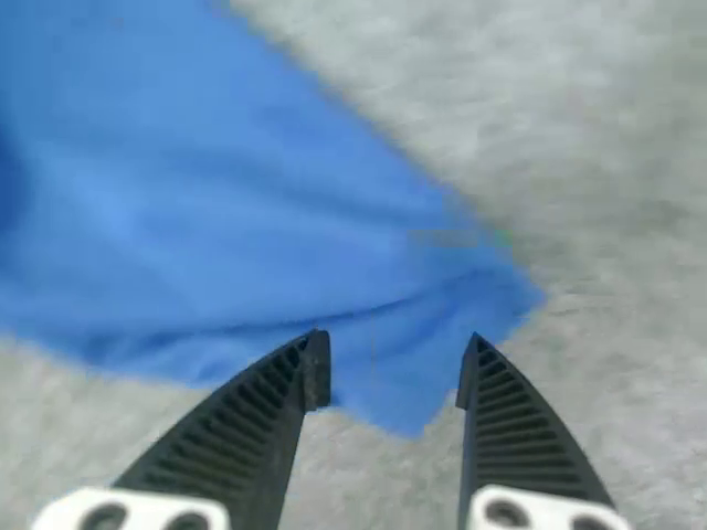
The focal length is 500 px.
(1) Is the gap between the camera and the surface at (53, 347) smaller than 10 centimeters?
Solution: No
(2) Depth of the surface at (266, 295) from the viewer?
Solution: 20.5 centimeters
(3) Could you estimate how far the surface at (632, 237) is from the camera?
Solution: 20.5 centimeters
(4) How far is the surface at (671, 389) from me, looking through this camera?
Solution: 23.1 centimeters
